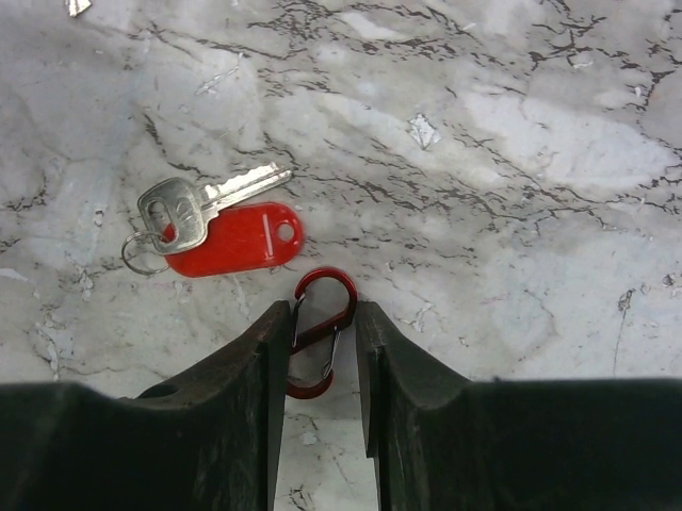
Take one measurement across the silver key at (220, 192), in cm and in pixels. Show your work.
Actual span ~ 4.9 cm
Edges: (148, 229), (276, 165)
Apparent span = sqrt((276 - 148)**2 + (229 - 165)**2) = 143 px
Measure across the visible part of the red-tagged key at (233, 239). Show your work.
Actual span ~ 2.2 cm
Edges: (229, 208), (237, 270)
Apparent span = sqrt((237 - 229)**2 + (270 - 208)**2) = 63 px
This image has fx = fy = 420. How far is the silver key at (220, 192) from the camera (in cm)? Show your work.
Distance from the camera = focal length * actual span / apparent span = 420 * 4.9 / 143 = 14.4 cm
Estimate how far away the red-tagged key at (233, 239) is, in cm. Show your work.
Distance from the camera = focal length * actual span / apparent span = 420 * 2.2 / 63 = 14.7 cm
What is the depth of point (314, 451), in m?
0.17
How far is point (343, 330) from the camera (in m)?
0.15
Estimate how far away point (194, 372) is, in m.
0.09
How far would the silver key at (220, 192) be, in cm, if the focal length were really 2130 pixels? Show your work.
Distance from the camera = focal length * actual span / apparent span = 2130 * 4.9 / 143 = 73.0 cm
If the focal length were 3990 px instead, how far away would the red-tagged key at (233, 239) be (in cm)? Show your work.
Distance from the camera = focal length * actual span / apparent span = 3990 * 2.2 / 63 = 139.3 cm
